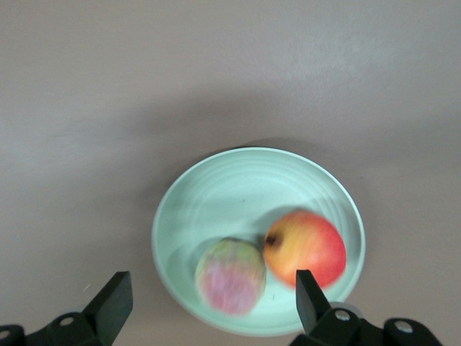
Of the apple at pixel (301, 241) and the plate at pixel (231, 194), the one closer to the gripper's fingertips is the apple.
